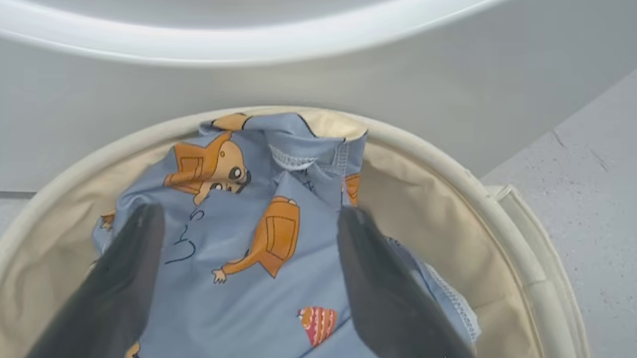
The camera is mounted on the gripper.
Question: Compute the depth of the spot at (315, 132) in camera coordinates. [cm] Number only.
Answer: 25.7

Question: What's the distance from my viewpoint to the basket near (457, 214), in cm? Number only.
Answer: 30.5

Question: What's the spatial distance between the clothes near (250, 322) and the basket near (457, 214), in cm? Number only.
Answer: 16.3

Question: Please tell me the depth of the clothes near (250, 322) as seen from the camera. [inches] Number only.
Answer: 8.2

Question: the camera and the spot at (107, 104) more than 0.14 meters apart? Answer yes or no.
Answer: yes

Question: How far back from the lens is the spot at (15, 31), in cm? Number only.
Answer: 21.3

